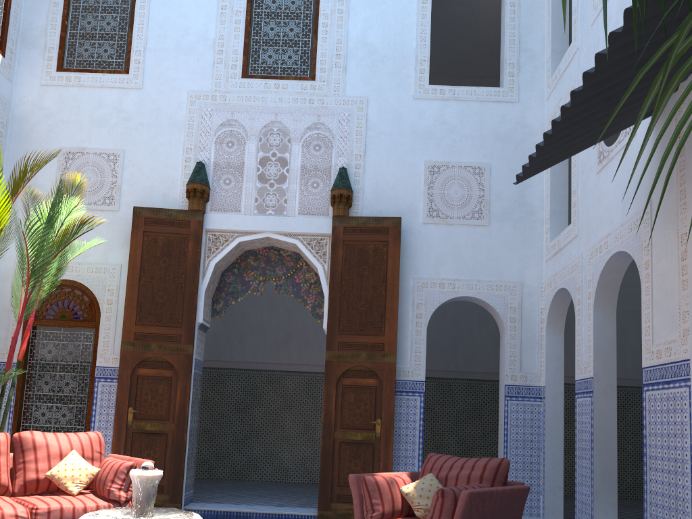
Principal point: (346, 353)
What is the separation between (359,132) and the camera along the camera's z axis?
509 cm

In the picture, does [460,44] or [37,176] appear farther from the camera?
[460,44]

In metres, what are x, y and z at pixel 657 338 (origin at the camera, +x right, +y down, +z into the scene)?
(1.59, -0.08, 3.02)

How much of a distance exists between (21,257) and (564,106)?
353 cm

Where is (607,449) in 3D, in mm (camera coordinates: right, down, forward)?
(1650, 611, 3740)

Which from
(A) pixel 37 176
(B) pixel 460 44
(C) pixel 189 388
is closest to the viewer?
(C) pixel 189 388

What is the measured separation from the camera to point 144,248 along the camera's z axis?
4.88 meters

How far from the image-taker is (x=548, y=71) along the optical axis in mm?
5035

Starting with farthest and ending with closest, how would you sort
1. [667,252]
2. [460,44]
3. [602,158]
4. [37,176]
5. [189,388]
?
1. [460,44]
2. [37,176]
3. [189,388]
4. [602,158]
5. [667,252]

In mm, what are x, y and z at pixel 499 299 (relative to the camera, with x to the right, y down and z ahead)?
(1274, -447, 4904)

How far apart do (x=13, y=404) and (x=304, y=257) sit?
2.69 meters

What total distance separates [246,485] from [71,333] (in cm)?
293

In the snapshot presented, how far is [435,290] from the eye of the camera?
16.1 ft

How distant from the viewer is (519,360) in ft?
15.9

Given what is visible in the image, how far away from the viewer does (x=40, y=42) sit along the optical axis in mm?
5232

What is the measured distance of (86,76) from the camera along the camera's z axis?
5183 mm

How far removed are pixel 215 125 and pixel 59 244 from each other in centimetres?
193

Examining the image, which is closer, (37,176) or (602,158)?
(602,158)

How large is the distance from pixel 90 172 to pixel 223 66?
147 cm

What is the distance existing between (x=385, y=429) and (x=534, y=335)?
146 cm

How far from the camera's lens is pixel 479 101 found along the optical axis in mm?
5114

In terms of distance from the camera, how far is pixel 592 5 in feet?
13.4

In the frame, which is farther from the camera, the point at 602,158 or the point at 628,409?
the point at 628,409
